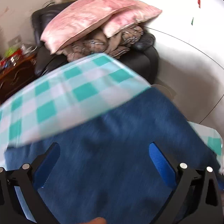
1. what's the real distance the teal-and-white checked tablecloth at pixel (56, 101) to the blue fleece pants at pixel (113, 134)
Answer in a sentence.
The 3D distance between the teal-and-white checked tablecloth at pixel (56, 101) and the blue fleece pants at pixel (113, 134) comes to 7.3 in.
2. Estimate depth: the teal-and-white checked tablecloth at pixel (56, 101). Answer in a sentence.
Along the camera's viewing axis, the teal-and-white checked tablecloth at pixel (56, 101) is 9.7 in out.
3. What's the range from the camera to point (67, 127)? Answer in a sentence.
From where the picture was taken, point (67, 127) is about 8.0 in away.
